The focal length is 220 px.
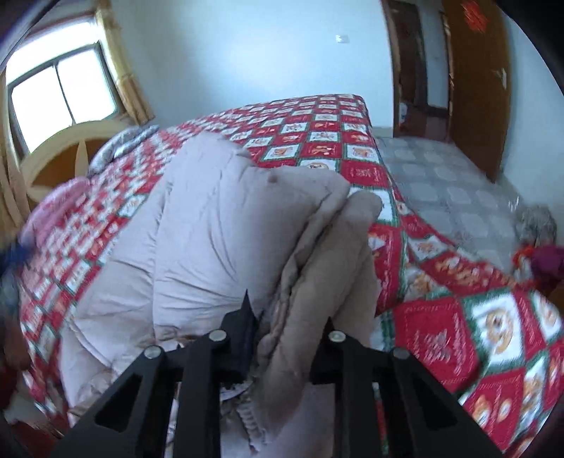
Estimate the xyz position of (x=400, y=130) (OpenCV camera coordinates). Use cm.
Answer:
(133.1, -117.8, 181.4)

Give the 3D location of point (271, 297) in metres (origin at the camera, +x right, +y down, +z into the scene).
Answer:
(-0.002, 0.029, 0.106)

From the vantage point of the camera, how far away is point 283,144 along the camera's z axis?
0.50 m

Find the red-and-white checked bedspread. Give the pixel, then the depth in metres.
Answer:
(317, 141), 0.475 metres

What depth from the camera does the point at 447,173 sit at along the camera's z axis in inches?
46.46

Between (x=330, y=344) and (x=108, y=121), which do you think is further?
(x=108, y=121)

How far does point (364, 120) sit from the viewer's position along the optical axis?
57.8 cm

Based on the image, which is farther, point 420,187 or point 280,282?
point 420,187

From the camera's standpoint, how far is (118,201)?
545mm

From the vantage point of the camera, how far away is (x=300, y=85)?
5.234ft

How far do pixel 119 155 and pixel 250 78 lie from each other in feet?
4.42

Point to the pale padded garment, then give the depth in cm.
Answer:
(219, 218), 12.9 cm

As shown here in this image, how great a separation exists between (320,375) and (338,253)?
0.06 meters

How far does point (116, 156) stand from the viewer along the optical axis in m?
1.10

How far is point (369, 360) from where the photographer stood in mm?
61

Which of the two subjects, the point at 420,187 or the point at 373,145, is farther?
the point at 420,187

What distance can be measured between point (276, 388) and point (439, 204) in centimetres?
135.2

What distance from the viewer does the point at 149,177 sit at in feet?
1.89

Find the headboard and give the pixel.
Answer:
[53, 159]

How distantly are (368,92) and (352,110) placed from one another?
1.33 metres
